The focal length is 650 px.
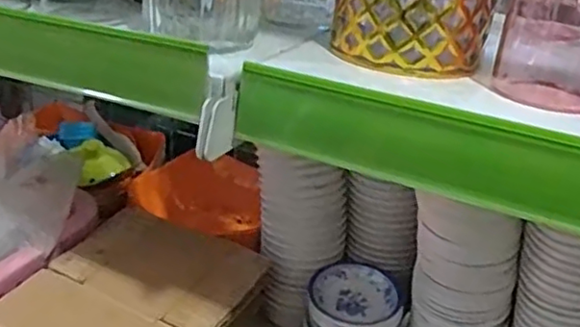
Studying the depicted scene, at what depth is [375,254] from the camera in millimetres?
668

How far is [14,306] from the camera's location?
515 mm

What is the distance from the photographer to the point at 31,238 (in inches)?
22.12

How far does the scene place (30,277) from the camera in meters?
0.55

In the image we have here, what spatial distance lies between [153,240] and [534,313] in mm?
356

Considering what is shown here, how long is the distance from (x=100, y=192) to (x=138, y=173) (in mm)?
67

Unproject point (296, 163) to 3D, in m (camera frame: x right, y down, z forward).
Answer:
(0.006, 0.001, 0.637)

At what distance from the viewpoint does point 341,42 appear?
0.41m

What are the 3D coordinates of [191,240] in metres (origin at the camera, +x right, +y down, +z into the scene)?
(-0.098, 0.077, 0.638)

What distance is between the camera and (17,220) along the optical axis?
21.87 inches

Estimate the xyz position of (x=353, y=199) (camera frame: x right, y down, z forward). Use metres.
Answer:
(0.064, 0.037, 0.660)

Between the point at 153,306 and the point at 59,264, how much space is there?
0.324ft

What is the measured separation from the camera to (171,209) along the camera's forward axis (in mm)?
776

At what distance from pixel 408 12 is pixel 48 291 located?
0.36 m

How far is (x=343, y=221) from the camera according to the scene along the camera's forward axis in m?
0.67

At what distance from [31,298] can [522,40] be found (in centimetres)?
43.1

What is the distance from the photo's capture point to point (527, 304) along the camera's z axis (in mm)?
573
